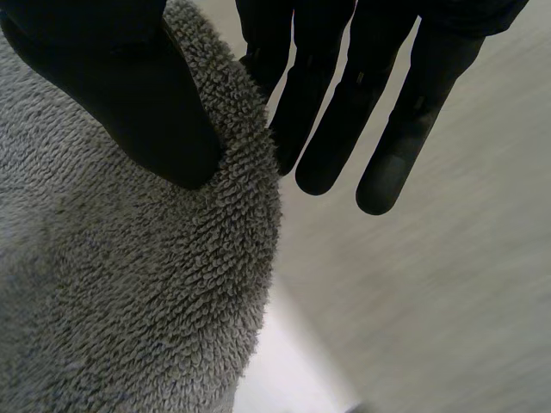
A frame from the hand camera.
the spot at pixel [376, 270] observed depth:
55.5 centimetres
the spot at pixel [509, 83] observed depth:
46.6 centimetres
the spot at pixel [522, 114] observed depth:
46.2 centimetres
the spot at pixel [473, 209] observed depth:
49.2 centimetres
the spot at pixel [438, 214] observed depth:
51.2 centimetres
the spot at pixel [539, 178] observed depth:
45.9 centimetres
